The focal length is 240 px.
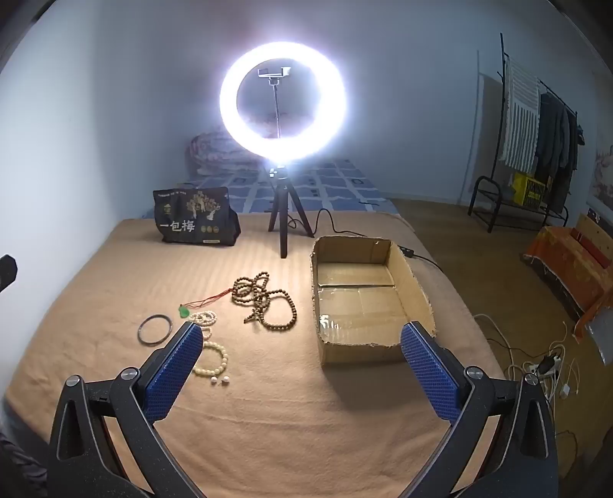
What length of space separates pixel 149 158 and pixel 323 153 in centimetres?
122.1

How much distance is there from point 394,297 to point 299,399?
0.25 m

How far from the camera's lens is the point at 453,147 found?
1556 mm

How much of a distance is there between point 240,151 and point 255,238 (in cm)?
79.0

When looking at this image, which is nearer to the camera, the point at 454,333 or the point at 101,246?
the point at 454,333

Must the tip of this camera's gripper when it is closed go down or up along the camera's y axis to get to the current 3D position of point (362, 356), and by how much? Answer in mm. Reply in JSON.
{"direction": "down", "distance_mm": 95}

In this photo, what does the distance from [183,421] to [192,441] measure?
0.105 ft

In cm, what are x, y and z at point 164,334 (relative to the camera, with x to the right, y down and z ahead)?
(-23.2, 13.5, 33.4)

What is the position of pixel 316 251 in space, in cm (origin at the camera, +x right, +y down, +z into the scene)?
(3.0, -0.5, 47.5)

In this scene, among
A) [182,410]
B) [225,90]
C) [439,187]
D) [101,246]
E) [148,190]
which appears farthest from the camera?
[439,187]

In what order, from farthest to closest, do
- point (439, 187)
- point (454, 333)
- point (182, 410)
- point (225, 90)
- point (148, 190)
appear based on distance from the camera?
1. point (439, 187)
2. point (148, 190)
3. point (225, 90)
4. point (454, 333)
5. point (182, 410)

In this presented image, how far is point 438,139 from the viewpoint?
1.53 m

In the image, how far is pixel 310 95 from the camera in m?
0.39

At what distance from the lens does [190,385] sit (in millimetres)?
265

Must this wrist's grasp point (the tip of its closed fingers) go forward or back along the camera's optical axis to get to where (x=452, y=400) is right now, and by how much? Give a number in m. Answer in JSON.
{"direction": "back", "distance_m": 0.075}

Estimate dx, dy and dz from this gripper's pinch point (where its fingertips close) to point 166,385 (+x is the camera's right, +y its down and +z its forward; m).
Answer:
(-0.049, 0.010, -0.065)

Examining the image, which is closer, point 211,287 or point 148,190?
point 211,287

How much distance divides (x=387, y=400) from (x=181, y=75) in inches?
60.18

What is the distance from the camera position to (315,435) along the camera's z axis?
8.69 inches

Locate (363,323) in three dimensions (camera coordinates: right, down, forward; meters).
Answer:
(0.100, 0.111, 0.361)

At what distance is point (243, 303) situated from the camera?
405 mm

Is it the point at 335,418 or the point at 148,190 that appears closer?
the point at 335,418

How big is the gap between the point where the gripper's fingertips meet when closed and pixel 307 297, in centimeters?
29.5

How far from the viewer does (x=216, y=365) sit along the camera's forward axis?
0.30 m

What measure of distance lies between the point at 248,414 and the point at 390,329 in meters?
0.25

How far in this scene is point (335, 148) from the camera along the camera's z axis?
1620 millimetres

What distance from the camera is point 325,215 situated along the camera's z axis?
2.355 feet
